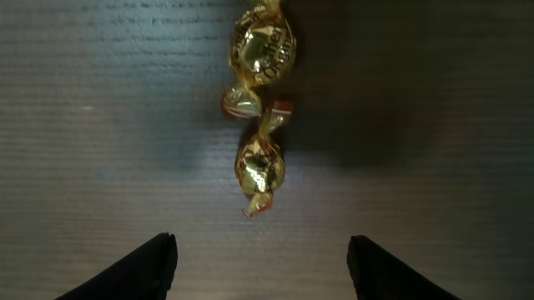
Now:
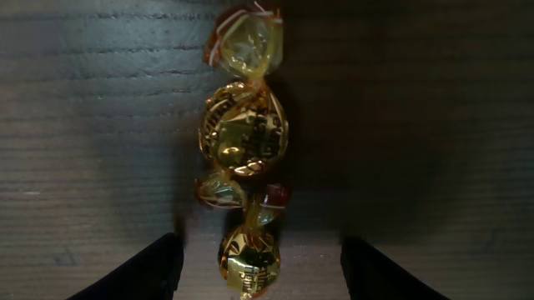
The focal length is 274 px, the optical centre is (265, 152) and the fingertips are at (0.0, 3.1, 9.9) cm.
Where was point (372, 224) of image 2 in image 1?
[360, 146]
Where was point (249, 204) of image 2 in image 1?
[263, 112]
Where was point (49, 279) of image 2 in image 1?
[90, 193]
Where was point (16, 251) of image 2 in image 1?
[67, 164]
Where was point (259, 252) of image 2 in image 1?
[268, 154]
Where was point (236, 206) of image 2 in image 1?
[253, 114]
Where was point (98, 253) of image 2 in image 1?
[132, 168]
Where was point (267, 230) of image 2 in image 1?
[274, 141]
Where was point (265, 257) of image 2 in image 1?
[274, 157]
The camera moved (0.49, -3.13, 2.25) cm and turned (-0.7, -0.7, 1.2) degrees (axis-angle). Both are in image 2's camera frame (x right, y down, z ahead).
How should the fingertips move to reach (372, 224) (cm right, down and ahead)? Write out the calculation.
Same point in image 1: (360, 146)
Lens distortion: small
With the camera's turn undone = (360, 146) rotated by (0.7, 0.7, -1.2) degrees = (364, 141)
Disparity in y = 141 − 224 = -83 px
Pixels from centre = 141 − 152 = -11 px
Depth = (focal length × move down − pixels from centre × move ahead) / disparity = (274 × (-3.13) − (-11) × 2.25) / (-83) = (-857.62 − (-24.75)) / (-83) = -832.87 / (-83) = 10.0 cm
Right of the camera = (x − centre x) × depth / focal length = (372 − 265) × 10.0 / 274 = 3.9 cm
Down from the camera = (y − centre y) × depth / focal length = (224 − 152) × 10.0 / 274 = 2.6 cm
From the fingertips = (right, down, depth) − fingertips = (3.9, 2.6, 10.0) − (0.0, 3.1, 9.9) = (3.9, -0.5, 0.1) cm
Is that point where the fingertips would close? maybe
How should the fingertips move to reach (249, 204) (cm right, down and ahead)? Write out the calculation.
Same point in image 1: (263, 112)
Lens distortion: small
With the camera's turn undone = (263, 112) rotated by (0.7, 0.7, -1.2) degrees = (265, 109)
Disparity in y = 109 − 204 = -95 px
Pixels from centre = 109 − 152 = -43 px
Depth = (focal length × move down − pixels from centre × move ahead) / disparity = (274 × (-3.13) − (-43) × 2.25) / (-95) = (-857.62 − (-96.75)) / (-95) = -760.87 / (-95) = 8.0 cm
Right of the camera = (x − centre x) × depth / focal length = (249 − 265) × 8.0 / 274 = -0.5 cm
Down from the camera = (y − centre y) × depth / focal length = (204 − 152) × 8.0 / 274 = 1.5 cm
From the fingertips = (right, down, depth) − fingertips = (-0.5, 1.5, 8.0) − (0.0, 3.1, 9.9) = (-0.5, -1.6, -1.9) cm
Is that point where the fingertips would close? no
